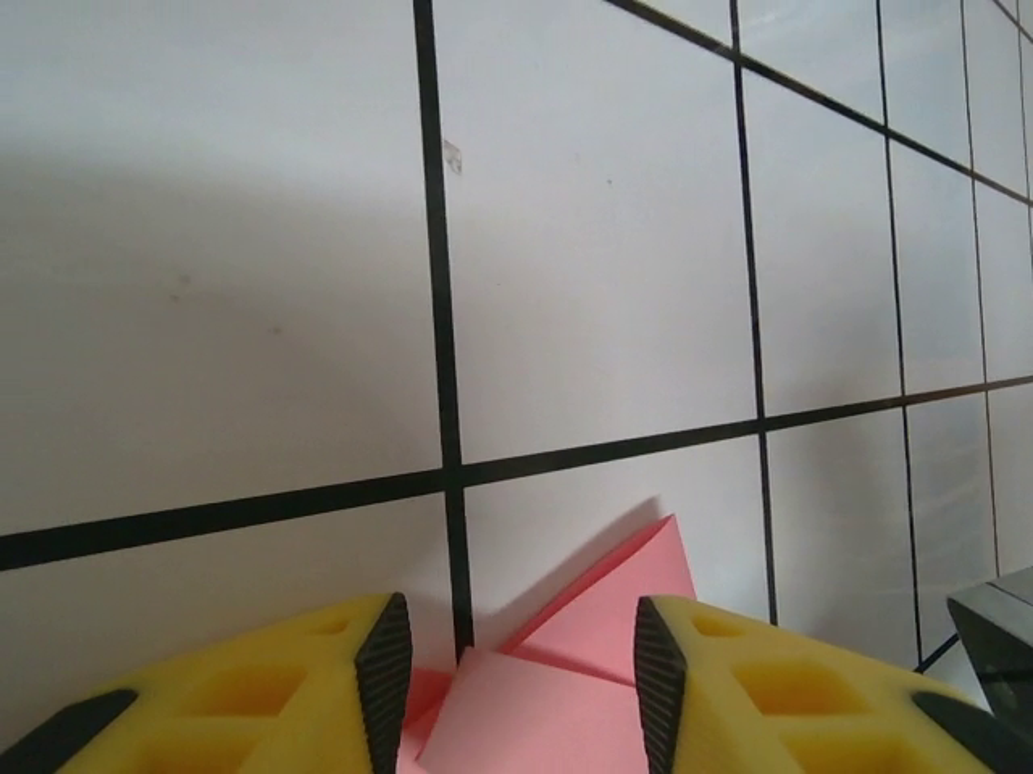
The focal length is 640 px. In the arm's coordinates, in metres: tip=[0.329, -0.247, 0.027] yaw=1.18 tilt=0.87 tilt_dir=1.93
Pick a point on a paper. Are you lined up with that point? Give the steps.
Paper: pixel (564, 687)
Where the gripper would land if it went straight down: (448, 599)
Offset right in the image ≈ 0.023 m
Offset up in the image ≈ -0.020 m
Image right, in the arm's axes = (cos(yaw), sin(yaw)) = (cos(1.18), sin(1.18)) = (0.381, 0.925)
Image up, in the arm's axes = (-sin(yaw), cos(yaw)) = (-0.925, 0.381)
Move = offset right * image right + offset up * image up = 0.023 * (0.381, 0.925) + (-0.020) * (-0.925, 0.381) = (0.027, 0.014) m
Target = tip + move = (0.329, -0.247) + (0.027, 0.014) = (0.356, -0.233) m
Distance to move = sqrt(0.027^2 + 0.014^2) = 0.030 m
Lined up (within 0.02 m)? 0.030 >= 0.02, so no
